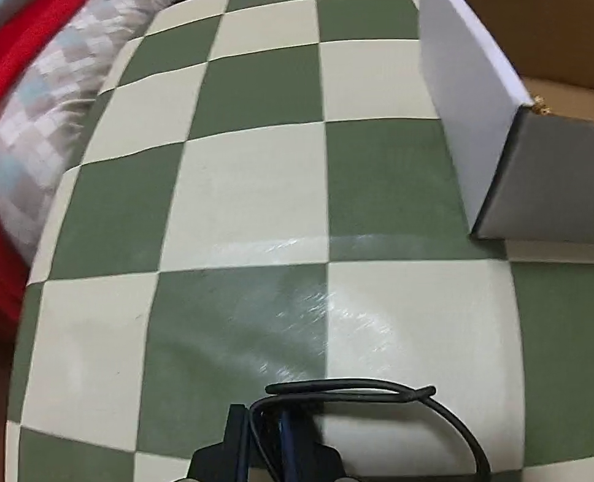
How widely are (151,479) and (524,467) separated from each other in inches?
5.53

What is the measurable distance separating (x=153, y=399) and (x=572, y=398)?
0.165m

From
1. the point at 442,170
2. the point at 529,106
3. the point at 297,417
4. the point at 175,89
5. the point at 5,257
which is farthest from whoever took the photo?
the point at 5,257

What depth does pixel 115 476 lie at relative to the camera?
0.383 feet

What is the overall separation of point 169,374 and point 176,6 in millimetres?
342

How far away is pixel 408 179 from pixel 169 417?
140 mm

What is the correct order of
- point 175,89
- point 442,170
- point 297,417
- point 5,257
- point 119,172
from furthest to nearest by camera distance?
point 5,257
point 175,89
point 119,172
point 442,170
point 297,417

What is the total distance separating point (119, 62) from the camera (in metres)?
0.268

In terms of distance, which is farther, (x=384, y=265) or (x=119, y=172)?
(x=119, y=172)

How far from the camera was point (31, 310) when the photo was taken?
0.164 metres

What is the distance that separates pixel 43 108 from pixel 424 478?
35.7 centimetres

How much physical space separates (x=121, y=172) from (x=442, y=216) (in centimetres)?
16.8

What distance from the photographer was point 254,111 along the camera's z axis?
198 millimetres

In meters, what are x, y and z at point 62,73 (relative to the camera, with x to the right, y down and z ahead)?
(-0.208, -0.170, 0.279)

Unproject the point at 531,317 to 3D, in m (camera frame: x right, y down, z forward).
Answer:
(0.091, 0.025, 0.122)

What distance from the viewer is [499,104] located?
3.70 inches

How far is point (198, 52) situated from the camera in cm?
24.4

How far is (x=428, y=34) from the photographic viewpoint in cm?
15.6

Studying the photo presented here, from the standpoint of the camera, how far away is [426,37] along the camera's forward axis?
162mm

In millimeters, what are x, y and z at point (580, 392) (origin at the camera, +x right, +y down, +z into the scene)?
(110, 50, 105)

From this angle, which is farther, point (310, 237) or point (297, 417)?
point (310, 237)

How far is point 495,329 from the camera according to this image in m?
0.123

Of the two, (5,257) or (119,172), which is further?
(5,257)
